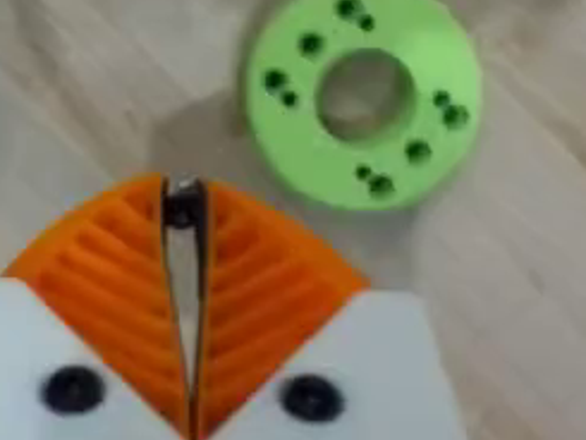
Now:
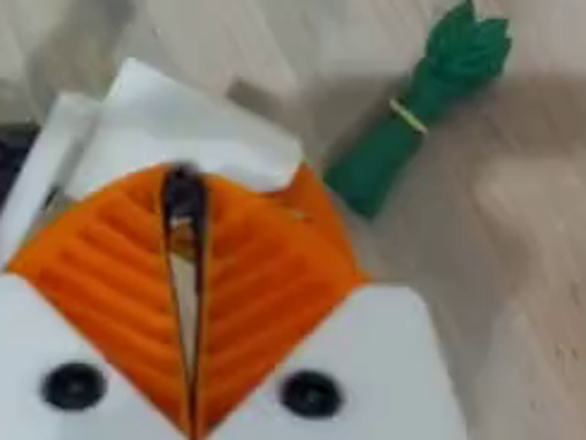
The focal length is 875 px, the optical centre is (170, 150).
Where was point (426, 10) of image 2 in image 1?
out of view
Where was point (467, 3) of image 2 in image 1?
out of view
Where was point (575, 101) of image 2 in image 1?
out of view
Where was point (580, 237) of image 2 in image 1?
[113, 64]
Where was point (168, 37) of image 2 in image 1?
out of view
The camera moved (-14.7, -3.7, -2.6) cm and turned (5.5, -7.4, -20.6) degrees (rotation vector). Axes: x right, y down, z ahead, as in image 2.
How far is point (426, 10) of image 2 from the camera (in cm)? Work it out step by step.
Same point in image 1: out of view, so can't triangulate
Depth ≈ 38.2 cm
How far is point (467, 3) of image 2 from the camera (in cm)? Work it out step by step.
Same point in image 1: out of view, so can't triangulate
Depth ≈ 37.2 cm
